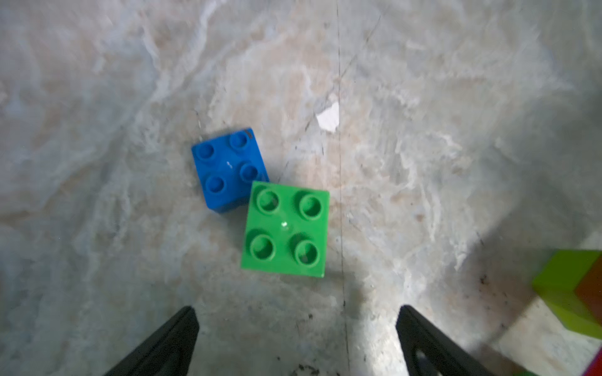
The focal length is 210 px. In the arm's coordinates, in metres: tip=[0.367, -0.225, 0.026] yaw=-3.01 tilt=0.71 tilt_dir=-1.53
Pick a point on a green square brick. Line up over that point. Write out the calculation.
Green square brick: at (285, 229)
Going straight down, the gripper lands at: (294, 300)
Error right in the image ≈ -0.007 m
Error up in the image ≈ 0.033 m
Image right, in the arm's axes = (cos(yaw), sin(yaw)) = (cos(-3.01), sin(-3.01)) = (-0.991, -0.131)
Image up, in the arm's axes = (-sin(yaw), cos(yaw)) = (0.131, -0.991)
Move = error right × image right + error up × image up = -0.007 × (-0.991, -0.131) + 0.033 × (0.131, -0.991) = (0.011, -0.032) m
Goal = tip + move = (0.367, -0.225) + (0.011, -0.032) = (0.378, -0.257) m
Distance to move = √(0.011² + (-0.032)²) = 0.034 m
Lined up before the move (within 0.02 m)? 0.034 ≥ 0.02, so no
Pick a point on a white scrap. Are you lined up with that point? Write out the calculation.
White scrap: at (328, 119)
Going straight down, the gripper lands at: (294, 300)
Error right in the image ≈ 0.022 m
Error up in the image ≈ 0.103 m
Image right, in the arm's axes = (cos(yaw), sin(yaw)) = (cos(-3.01), sin(-3.01)) = (-0.991, -0.131)
Image up, in the arm's axes = (-sin(yaw), cos(yaw)) = (0.131, -0.991)
Move = error right × image right + error up × image up = 0.022 × (-0.991, -0.131) + 0.103 × (0.131, -0.991) = (-0.008, -0.105) m
Goal = tip + move = (0.367, -0.225) + (-0.008, -0.105) = (0.359, -0.330) m
Distance to move = √((-0.008)² + (-0.105)²) = 0.105 m
Lined up (within 0.02 m)? 0.105 ≥ 0.02, so no
